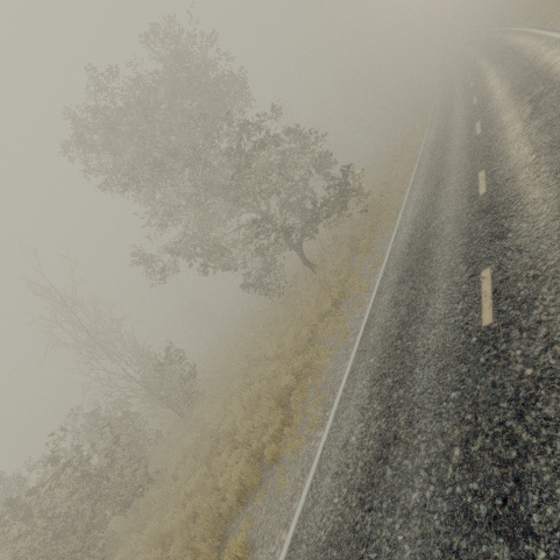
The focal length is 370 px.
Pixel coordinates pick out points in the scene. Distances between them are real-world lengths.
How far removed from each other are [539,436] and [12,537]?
15.1 metres

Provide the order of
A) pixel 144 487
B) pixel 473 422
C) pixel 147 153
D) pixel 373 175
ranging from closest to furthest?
pixel 473 422, pixel 144 487, pixel 147 153, pixel 373 175

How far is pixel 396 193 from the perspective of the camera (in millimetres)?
18677

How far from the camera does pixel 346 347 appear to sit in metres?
10.3

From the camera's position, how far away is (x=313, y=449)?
25.6ft

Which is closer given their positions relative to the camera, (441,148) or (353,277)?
(353,277)

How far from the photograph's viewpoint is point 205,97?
54.5 ft

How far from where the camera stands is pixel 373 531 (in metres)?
4.82

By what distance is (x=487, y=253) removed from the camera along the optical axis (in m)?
7.18

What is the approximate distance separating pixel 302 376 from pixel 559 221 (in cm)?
746

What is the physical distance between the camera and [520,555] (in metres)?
3.36

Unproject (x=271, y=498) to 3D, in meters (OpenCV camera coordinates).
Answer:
(-0.19, 4.39, 7.88)

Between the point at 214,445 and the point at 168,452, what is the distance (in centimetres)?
551

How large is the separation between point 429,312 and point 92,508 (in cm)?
1336

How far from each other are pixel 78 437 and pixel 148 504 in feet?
30.9

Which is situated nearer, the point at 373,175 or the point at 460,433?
the point at 460,433

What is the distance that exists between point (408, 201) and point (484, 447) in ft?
40.8

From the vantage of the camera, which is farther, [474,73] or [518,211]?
[474,73]

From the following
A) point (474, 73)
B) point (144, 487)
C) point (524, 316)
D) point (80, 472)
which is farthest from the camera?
point (474, 73)

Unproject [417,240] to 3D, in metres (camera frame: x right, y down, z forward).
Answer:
(3.97, -1.18, 10.95)
